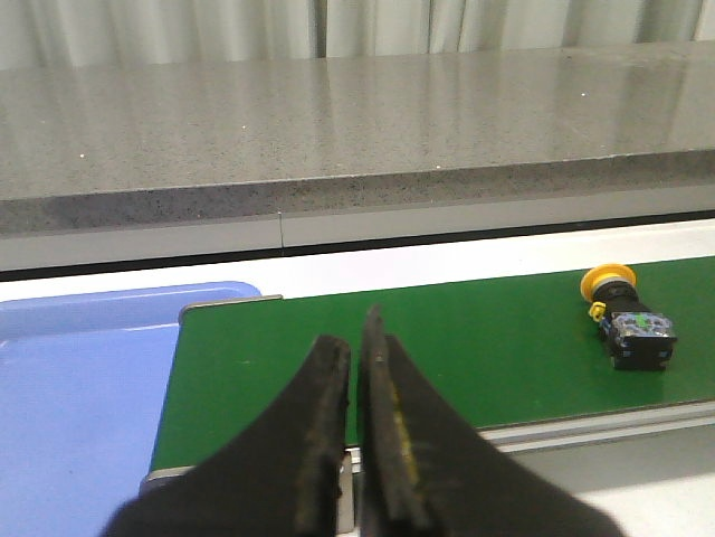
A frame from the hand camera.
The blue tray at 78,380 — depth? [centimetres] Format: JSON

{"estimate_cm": 45.3}

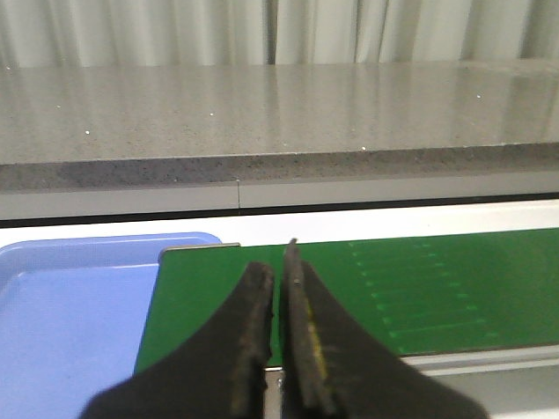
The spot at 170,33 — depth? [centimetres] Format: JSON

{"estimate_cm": 106.4}

